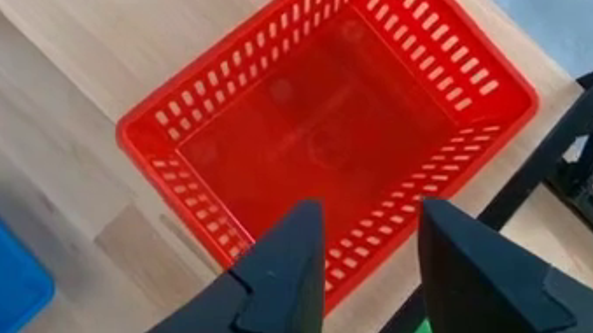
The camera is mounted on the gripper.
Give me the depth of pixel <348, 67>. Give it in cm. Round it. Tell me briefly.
It's about 30 cm away.
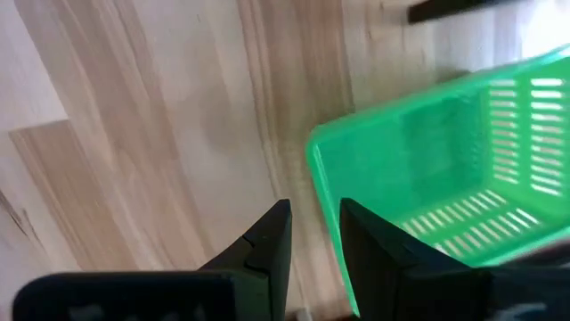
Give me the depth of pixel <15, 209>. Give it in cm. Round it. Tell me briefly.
It's about 17 cm away.
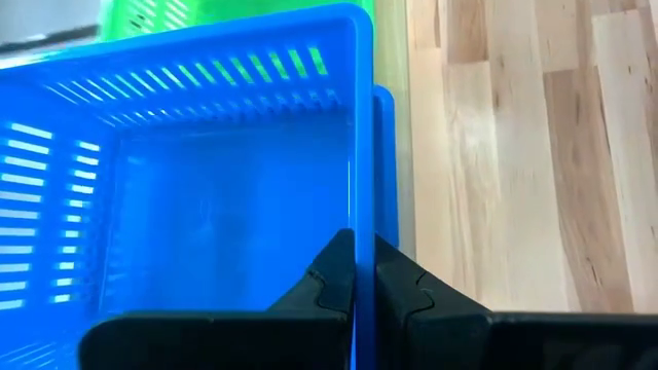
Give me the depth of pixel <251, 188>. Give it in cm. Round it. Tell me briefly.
It's about 19 cm away.
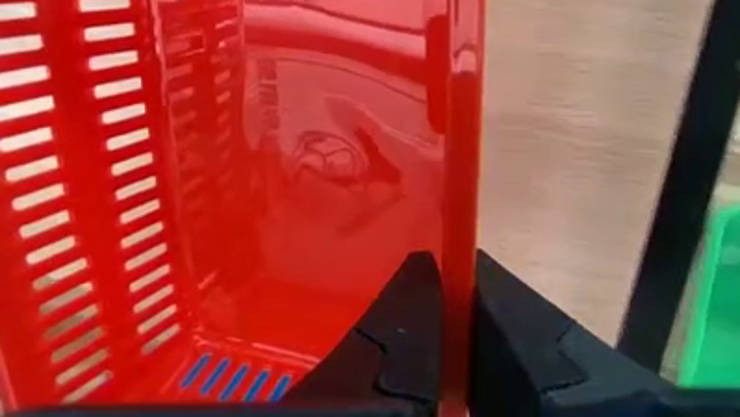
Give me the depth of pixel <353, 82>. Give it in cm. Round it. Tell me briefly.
It's about 17 cm away.
